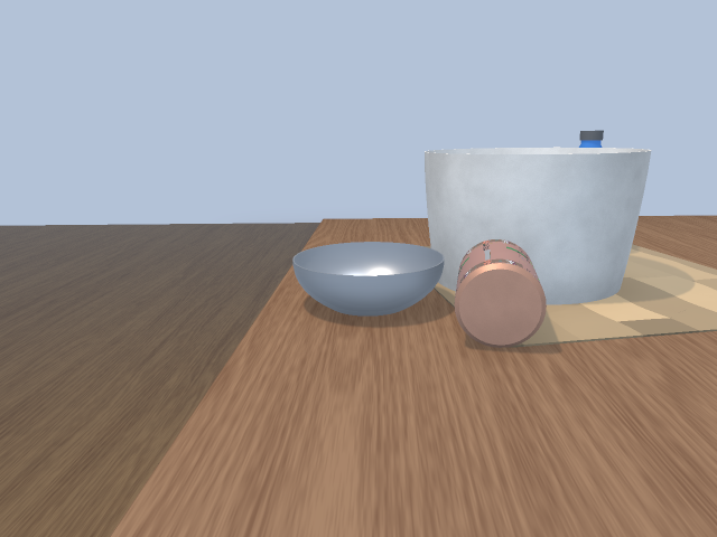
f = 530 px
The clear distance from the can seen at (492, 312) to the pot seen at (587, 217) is 14 millimeters.
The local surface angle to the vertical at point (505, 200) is 4 deg.
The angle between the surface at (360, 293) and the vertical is 21 deg.
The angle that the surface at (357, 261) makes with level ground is 63 deg.
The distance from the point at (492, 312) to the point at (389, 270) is 213 millimeters.
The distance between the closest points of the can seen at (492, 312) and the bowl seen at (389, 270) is 16 millimeters.
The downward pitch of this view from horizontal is 14 deg.
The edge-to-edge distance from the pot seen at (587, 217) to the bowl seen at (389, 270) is 17 millimeters.
